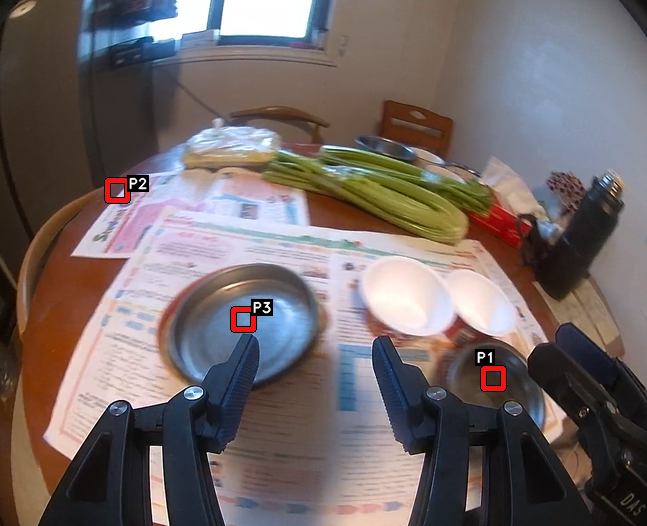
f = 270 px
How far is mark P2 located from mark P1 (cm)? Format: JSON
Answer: {"result_cm": 71.0}
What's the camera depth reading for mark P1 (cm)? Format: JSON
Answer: {"result_cm": 25.1}
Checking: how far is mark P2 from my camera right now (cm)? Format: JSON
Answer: {"result_cm": 42.1}
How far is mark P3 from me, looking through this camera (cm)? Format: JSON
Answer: {"result_cm": 24.6}
